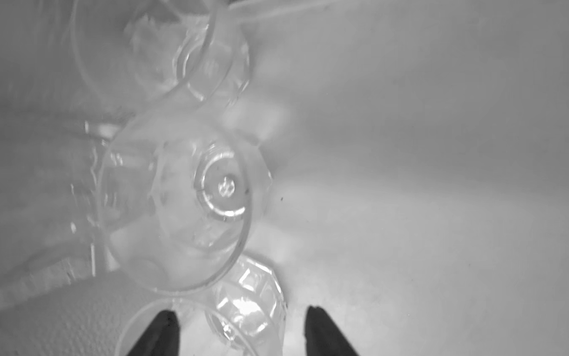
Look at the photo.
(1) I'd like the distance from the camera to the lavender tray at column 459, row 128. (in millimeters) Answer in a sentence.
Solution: The distance from the camera to the lavender tray at column 459, row 128 is 190 mm.
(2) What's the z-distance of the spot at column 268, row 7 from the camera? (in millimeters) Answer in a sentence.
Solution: The distance from the camera to the spot at column 268, row 7 is 199 mm.
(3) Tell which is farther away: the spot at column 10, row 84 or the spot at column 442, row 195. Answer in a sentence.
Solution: Of the spot at column 10, row 84 and the spot at column 442, row 195, the one sitting further away is the spot at column 442, row 195.
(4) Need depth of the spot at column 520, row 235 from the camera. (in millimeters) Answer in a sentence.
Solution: The spot at column 520, row 235 lies at roughly 188 mm from the camera.
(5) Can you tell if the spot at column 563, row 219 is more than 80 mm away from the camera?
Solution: Yep
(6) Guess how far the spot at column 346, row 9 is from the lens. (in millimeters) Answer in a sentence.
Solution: The distance between the camera and the spot at column 346, row 9 comes out to 194 mm.
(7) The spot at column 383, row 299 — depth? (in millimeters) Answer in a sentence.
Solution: The camera sees the spot at column 383, row 299 at a depth of 202 mm.
